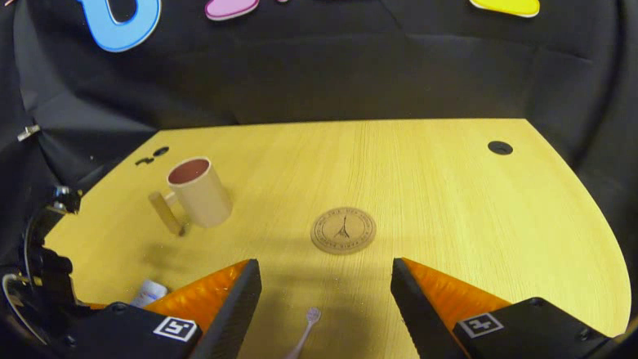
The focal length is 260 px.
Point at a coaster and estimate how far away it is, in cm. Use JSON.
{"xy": [343, 230], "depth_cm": 33.5}
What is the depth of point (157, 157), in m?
0.61
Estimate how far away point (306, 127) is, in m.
0.62
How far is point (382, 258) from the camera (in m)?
0.28
